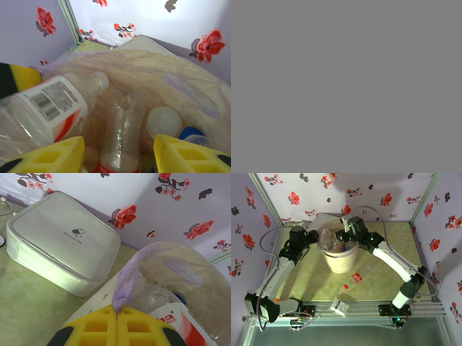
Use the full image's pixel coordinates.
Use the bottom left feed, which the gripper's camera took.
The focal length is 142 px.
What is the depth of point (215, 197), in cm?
48.3
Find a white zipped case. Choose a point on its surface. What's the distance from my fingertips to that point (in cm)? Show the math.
Where the fingertips would meet: pixel (117, 303), depth: about 9.5 cm
White zipped case: pixel (61, 241), depth: about 34.8 cm
Ahead = object depth - fingertip depth = 34.8 - 9.5 = 25.3 cm
Right of the fingertips: about -13.4 cm
Down from the fingertips: about -7.4 cm
Distance = sqrt(ahead^2 + right^2 + down^2) = sqrt(25.3^2 + (-13.4)^2 + (-7.4)^2) = 29.6 cm
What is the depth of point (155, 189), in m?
0.45
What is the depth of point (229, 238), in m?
0.66
